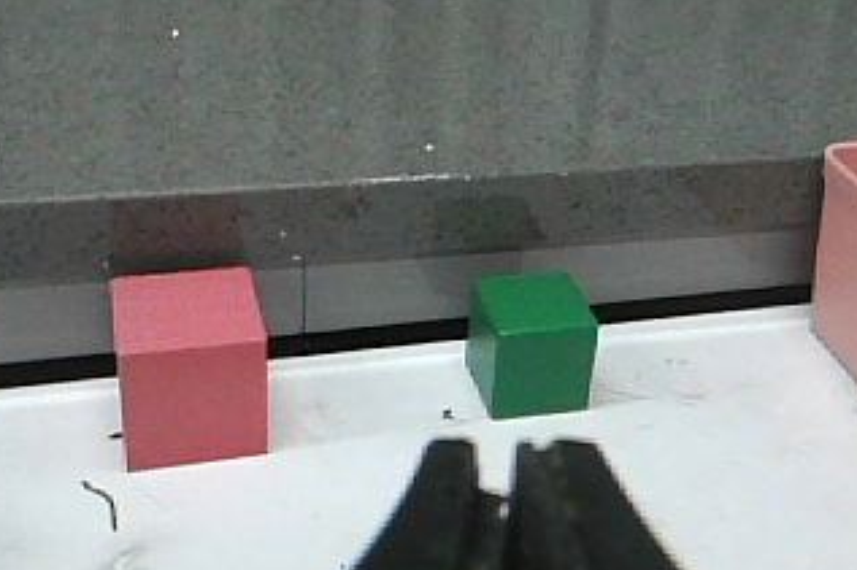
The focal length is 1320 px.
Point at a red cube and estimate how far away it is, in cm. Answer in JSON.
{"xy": [190, 328], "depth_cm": 55.3}
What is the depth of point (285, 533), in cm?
53.6
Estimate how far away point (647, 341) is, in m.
0.679
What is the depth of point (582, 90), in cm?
72.7
